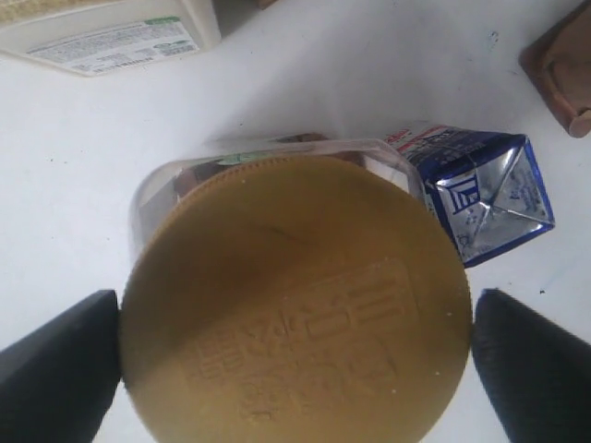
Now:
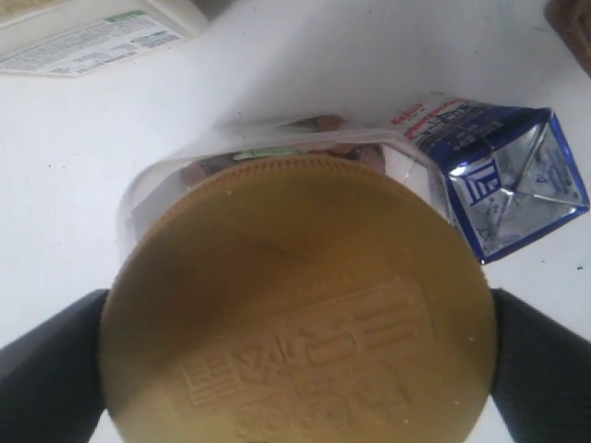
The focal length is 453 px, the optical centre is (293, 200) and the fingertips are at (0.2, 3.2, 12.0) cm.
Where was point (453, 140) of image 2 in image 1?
[441, 156]
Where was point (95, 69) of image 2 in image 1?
[110, 71]
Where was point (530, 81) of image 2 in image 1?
[504, 117]
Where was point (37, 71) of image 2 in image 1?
[62, 65]
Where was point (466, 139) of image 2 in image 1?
[453, 156]
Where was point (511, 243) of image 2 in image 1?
[485, 251]
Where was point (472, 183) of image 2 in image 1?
[455, 194]
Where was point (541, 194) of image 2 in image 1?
[514, 209]
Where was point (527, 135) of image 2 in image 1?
[505, 156]
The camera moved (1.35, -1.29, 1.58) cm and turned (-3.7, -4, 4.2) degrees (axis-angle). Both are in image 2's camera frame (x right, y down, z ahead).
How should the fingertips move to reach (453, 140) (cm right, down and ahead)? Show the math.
Match in image 1: (441, 156)
Lens distortion: small
Corrected for the turn = (441, 156) rotated by (3.7, 4, -4.2) degrees = (474, 112)
Shift in y = 112 - 140 = -28 px
Pixels from centre = 112 - 200 = -88 px
Depth = (focal length × move down - pixels from centre × move ahead) / shift = (453 × (-1.29) - (-88) × 1.58) / (-28) = (-584.37 - (-139.04)) / (-28) = -445.33 / (-28) = 15.9 cm
Right of the camera = (x - centre x) × depth / focal length = (453 - 293) × 15.9 / 453 = 5.6 cm
Down from the camera = (y - centre y) × depth / focal length = (140 - 200) × 15.9 / 453 = -2.1 cm
Offset = (right, down, depth) - fingertips = (5.6, -2.1, 15.9) - (0.2, 3.2, 12.0) = (5.4, -5.3, 3.9) cm
Between the fingers? no
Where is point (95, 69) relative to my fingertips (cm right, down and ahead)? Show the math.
Match in image 1: (110, 71)
Lens distortion: small
Corrected for the turn = (110, 71) rotated by (3.7, 4, -4.2) degrees = (133, 55)
Shift in x = 133 - 95 = 38 px
Pixels from centre = 133 - 293 = -160 px
Depth = (focal length × move right - pixels from centre × move ahead) / shift = (453 × 1.35 - (-160) × 1.58) / 38 = (611.55 - (-252.8)) / 38 = 864.35 / 38 = 22.7 cm
Right of the camera ≈ -9.8 cm
Down from the camera ≈ -6.5 cm
Offset = (right, down, depth) - fingertips = (-9.8, -6.5, 22.7) - (0.2, 3.2, 12.0) = (-10.0, -9.7, 10.7) cm
Between the fingers? no
